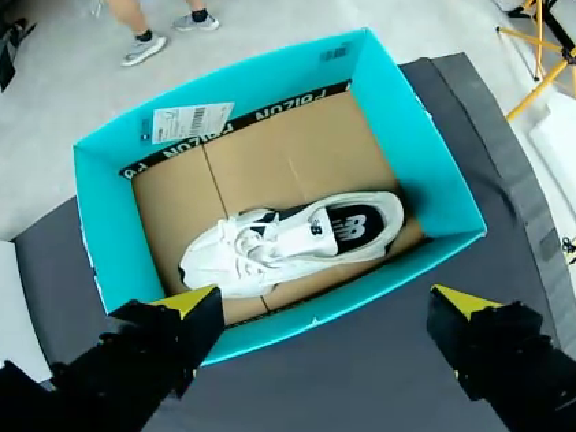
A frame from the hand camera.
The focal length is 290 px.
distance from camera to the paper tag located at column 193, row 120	0.36 metres.
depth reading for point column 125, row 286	0.30 metres.
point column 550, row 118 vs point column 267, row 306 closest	Point column 267, row 306.
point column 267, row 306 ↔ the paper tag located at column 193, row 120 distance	0.27 metres.
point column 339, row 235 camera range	0.36 metres.
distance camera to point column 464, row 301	0.09 metres.
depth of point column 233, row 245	0.33 metres.
